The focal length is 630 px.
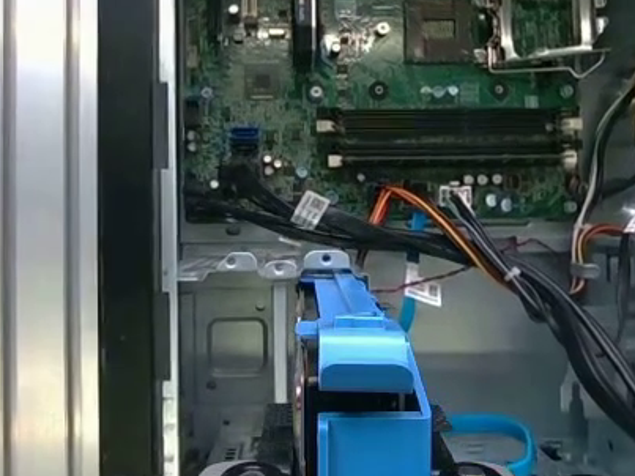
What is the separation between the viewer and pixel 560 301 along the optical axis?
32.0 centimetres

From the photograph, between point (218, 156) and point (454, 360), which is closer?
point (218, 156)

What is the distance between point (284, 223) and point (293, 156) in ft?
0.233

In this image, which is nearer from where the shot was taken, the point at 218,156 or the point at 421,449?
the point at 421,449

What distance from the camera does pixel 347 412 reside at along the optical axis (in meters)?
0.119

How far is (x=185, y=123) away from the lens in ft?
1.202

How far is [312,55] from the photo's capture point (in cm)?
31.7

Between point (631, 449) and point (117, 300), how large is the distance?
29.5 cm

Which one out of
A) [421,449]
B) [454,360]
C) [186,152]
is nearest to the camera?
[421,449]

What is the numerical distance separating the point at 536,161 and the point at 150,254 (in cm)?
25.6

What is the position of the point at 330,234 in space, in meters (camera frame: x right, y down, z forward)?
(0.006, -0.002, 0.319)

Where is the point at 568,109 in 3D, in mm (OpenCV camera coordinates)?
(154, -79, 378)

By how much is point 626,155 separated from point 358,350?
0.345 metres

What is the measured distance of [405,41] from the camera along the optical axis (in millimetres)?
378

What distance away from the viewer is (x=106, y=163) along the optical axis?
8.58 inches

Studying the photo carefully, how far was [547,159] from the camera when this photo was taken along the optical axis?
0.378 metres

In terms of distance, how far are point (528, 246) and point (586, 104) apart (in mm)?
99

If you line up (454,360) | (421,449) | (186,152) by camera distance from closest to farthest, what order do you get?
(421,449), (186,152), (454,360)

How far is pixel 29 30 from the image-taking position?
1.268ft

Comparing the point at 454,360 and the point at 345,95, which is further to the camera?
the point at 454,360

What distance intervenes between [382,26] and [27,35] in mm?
225

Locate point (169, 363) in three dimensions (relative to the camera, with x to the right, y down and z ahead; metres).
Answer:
(-0.053, 0.045, 0.226)

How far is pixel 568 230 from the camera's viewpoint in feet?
1.298
